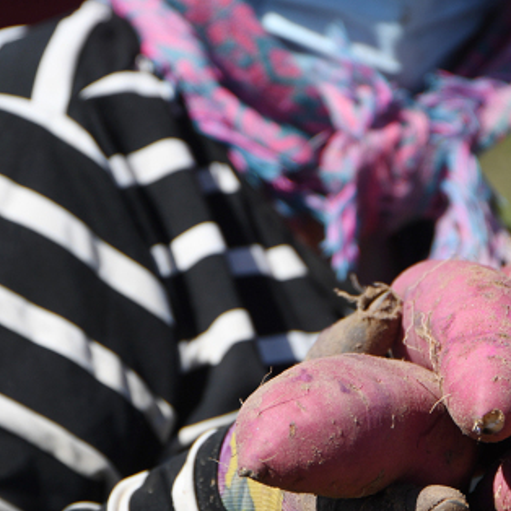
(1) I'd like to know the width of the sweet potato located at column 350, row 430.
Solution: Around 0.053 meters.
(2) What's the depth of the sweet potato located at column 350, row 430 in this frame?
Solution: Around 0.531 meters.
